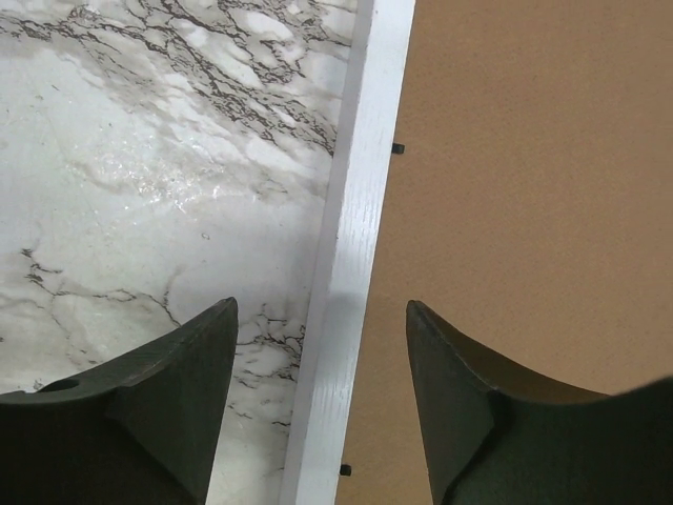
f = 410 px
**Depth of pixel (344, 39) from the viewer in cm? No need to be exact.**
approximately 19 centimetres

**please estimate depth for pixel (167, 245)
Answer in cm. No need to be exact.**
approximately 17 centimetres

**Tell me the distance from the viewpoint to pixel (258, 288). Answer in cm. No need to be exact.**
approximately 18 centimetres

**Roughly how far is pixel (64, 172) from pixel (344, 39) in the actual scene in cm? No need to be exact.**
approximately 13 centimetres

